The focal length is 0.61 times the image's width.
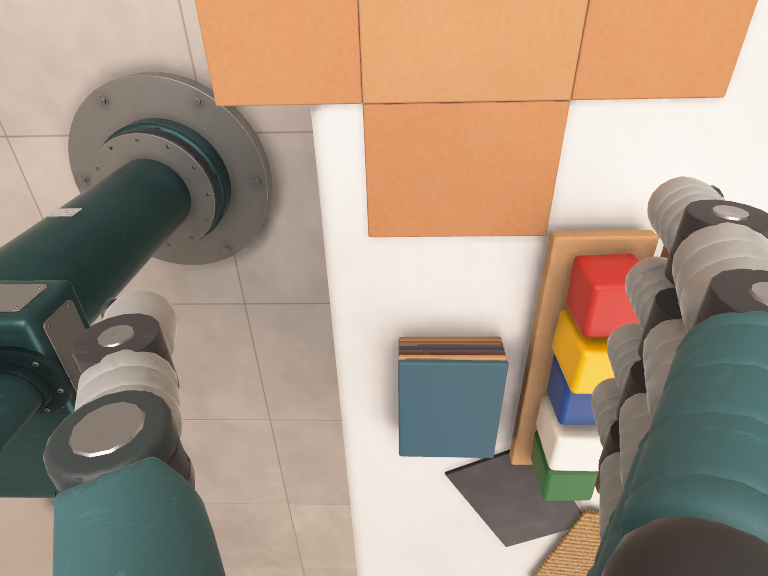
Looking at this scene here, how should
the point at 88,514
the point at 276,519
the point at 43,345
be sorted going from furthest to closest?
the point at 276,519 → the point at 43,345 → the point at 88,514

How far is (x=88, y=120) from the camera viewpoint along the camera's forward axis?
3.604ft

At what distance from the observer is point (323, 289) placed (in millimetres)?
1389

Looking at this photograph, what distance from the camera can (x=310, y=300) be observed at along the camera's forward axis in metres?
1.411

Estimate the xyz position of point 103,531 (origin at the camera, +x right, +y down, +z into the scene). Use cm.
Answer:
(-4.4, 3.9, 7.6)

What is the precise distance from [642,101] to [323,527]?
207.8 cm

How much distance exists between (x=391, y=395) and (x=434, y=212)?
259 millimetres

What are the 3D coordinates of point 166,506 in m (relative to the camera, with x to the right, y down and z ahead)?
(-0.037, 0.037, 0.081)

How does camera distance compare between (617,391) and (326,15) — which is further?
(326,15)

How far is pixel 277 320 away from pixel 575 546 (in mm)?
985

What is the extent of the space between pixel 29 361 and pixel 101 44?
88.5 cm

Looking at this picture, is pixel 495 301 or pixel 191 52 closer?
pixel 495 301

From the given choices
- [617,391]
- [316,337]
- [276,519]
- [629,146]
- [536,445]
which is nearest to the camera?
[617,391]

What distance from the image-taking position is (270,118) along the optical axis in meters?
1.131

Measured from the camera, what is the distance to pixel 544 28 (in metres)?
0.382

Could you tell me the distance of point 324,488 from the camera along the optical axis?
74.81 inches

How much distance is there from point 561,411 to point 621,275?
166 mm

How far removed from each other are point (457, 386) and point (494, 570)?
501 mm

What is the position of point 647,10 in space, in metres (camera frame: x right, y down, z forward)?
(0.206, -0.217, 0.374)

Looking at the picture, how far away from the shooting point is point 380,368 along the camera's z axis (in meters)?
0.588

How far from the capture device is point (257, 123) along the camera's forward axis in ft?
3.733

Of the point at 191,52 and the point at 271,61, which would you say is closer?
the point at 271,61

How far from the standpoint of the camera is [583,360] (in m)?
0.442
